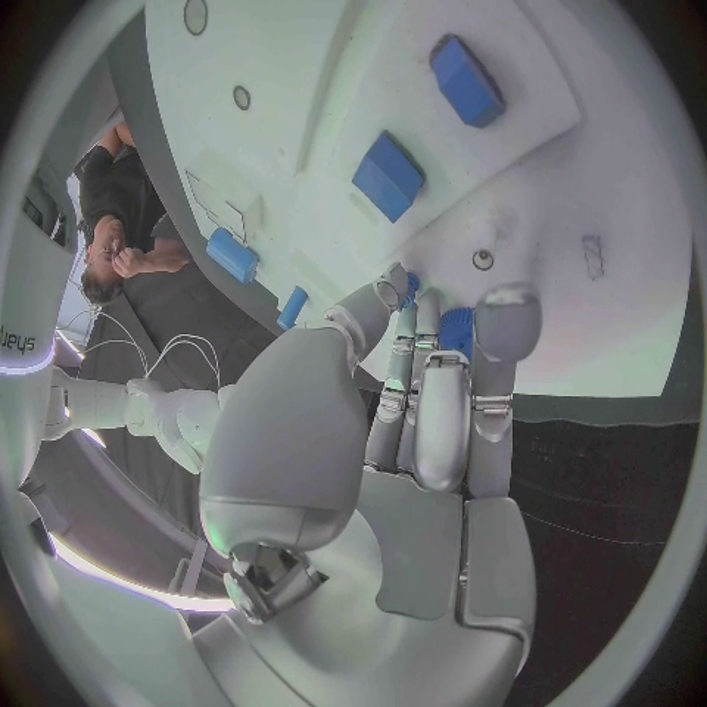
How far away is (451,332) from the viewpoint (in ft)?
0.43

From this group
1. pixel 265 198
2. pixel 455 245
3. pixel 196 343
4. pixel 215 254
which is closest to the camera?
pixel 455 245

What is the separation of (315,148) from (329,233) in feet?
0.17

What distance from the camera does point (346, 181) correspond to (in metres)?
0.09

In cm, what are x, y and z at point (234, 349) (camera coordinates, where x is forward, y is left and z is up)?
(107.2, 73.1, 2.8)

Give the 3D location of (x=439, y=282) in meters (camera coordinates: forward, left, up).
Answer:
(0.117, -0.052, 0.037)

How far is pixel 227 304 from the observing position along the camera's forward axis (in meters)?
1.08

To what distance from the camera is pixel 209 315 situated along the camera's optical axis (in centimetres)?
102.0

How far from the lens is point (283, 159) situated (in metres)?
0.09

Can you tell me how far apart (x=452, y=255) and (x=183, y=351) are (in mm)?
1338

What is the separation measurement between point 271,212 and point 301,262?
0.04 meters

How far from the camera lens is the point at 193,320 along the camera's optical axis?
3.165 feet

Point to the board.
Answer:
(589,177)

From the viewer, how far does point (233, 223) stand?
0.14 m

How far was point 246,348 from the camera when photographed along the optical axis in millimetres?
1106

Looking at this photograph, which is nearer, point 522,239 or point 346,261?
point 522,239

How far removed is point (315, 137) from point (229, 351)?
4.038 ft

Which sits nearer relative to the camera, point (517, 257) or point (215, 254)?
point (517, 257)
